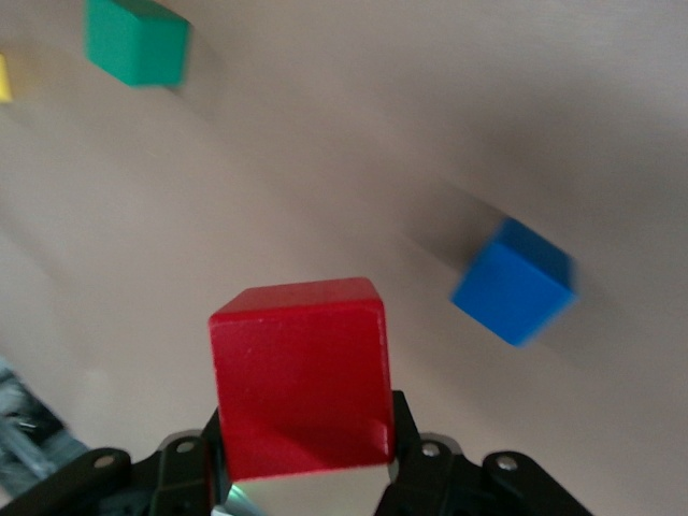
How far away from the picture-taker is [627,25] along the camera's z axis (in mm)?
205

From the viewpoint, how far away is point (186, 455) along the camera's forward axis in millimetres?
112

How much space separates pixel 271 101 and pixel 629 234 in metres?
0.252

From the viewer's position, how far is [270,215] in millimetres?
350

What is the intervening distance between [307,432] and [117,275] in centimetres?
44.7

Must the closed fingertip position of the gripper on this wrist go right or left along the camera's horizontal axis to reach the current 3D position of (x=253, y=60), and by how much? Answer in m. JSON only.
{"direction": "left", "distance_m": 0.057}

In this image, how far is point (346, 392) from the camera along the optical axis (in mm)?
120

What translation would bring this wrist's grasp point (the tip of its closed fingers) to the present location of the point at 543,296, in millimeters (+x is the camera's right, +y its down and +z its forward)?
(118, -40, 62)

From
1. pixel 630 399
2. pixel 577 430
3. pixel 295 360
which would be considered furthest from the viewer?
pixel 577 430

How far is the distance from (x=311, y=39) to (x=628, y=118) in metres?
0.197

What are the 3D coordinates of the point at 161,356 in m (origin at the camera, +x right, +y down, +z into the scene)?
(-0.228, 0.119, 0.511)

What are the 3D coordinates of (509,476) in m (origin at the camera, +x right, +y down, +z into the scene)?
(0.040, 0.053, 0.102)

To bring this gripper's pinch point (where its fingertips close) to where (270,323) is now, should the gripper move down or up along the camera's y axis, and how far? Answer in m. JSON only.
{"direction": "up", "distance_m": 0.042}

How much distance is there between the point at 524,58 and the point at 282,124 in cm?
16.9

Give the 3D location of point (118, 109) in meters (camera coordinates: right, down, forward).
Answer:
(-0.210, -0.139, 0.380)

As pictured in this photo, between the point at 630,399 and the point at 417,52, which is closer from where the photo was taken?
the point at 417,52

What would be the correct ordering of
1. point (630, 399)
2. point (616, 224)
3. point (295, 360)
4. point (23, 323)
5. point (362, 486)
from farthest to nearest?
point (23, 323), point (362, 486), point (630, 399), point (616, 224), point (295, 360)

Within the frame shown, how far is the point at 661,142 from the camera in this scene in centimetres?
21.7

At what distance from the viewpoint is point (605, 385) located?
0.280 meters

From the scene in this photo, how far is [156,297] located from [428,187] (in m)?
0.341

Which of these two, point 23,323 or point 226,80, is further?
point 23,323

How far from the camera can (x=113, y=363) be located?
57.7cm

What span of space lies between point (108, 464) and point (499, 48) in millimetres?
259

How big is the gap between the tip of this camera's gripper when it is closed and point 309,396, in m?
0.048

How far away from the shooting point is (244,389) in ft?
0.396

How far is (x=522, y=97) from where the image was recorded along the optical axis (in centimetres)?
23.6

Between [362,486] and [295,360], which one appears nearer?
[295,360]
